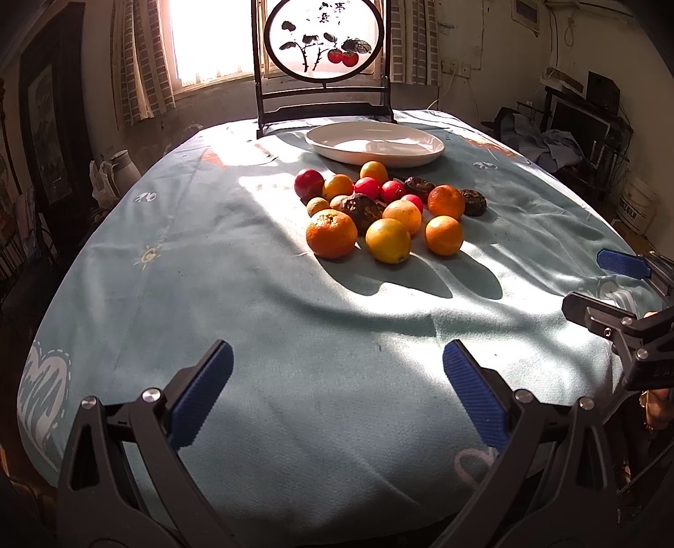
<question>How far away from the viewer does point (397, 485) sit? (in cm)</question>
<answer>around 9.1 cm</answer>
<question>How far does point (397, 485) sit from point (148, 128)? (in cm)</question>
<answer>around 158.4 cm</answer>
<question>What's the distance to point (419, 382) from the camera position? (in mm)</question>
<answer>around 140 mm</answer>
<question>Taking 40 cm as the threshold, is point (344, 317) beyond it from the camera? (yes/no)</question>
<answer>no</answer>
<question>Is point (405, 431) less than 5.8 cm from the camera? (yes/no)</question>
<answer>no</answer>
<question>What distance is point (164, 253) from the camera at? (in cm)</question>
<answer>around 24.8 cm</answer>
